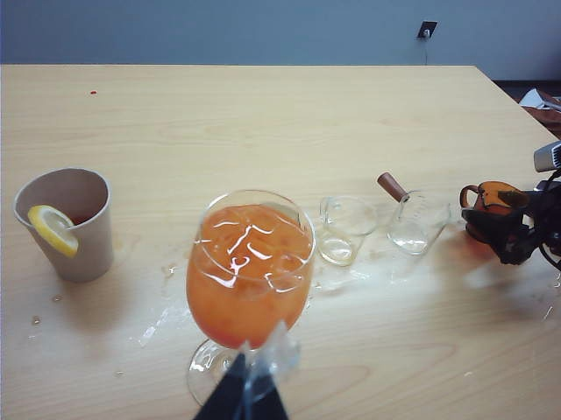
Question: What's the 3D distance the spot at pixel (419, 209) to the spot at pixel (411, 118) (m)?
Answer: Approximately 0.234 meters

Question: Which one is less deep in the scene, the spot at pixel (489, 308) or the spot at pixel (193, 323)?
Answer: The spot at pixel (193, 323)

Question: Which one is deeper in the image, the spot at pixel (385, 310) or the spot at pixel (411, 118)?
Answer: The spot at pixel (411, 118)

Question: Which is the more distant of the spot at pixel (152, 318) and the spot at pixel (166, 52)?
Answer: The spot at pixel (166, 52)

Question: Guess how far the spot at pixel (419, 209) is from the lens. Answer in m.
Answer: Approximately 0.554 meters

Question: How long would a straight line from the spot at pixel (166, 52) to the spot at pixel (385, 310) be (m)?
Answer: Approximately 1.668 meters

